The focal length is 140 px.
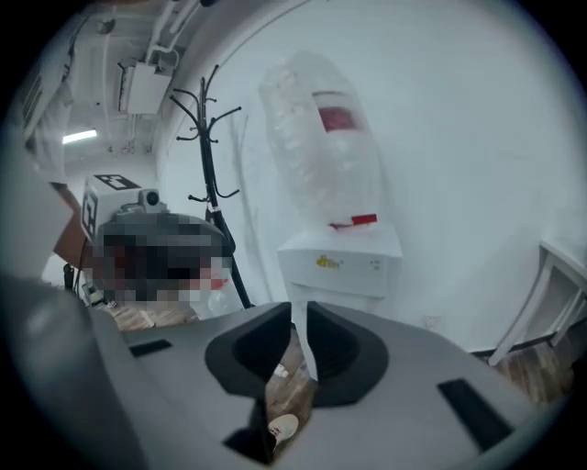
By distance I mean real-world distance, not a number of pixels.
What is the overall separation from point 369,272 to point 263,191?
631 mm

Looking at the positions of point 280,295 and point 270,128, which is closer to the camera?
point 270,128

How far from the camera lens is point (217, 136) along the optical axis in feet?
2.609

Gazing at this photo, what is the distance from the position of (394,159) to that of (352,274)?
40.6 centimetres

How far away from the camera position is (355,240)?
0.312 m

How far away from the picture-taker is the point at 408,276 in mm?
446

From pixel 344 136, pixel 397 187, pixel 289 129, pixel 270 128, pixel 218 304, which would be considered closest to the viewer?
pixel 344 136

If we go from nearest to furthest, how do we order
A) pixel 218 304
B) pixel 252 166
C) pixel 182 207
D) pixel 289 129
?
pixel 289 129
pixel 252 166
pixel 218 304
pixel 182 207

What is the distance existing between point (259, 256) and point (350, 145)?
31.61 inches

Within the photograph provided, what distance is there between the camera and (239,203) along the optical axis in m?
0.843

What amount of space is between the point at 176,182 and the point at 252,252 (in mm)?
1703

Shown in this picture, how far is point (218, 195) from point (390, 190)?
760 mm

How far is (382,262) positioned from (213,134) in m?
1.259

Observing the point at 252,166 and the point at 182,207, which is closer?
the point at 252,166

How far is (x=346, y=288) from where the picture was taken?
307mm

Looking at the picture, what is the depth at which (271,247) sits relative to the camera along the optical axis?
0.793m

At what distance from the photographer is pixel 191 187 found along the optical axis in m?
1.229

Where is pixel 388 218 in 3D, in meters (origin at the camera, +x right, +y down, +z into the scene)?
(0.332, -0.054, 0.440)

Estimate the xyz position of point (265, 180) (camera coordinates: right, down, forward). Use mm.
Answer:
(-156, -273, 683)

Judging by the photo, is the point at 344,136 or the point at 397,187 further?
the point at 397,187

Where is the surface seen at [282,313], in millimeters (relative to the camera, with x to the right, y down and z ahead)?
(-9, 55, 87)

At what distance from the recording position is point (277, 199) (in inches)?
26.66

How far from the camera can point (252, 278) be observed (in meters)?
1.018
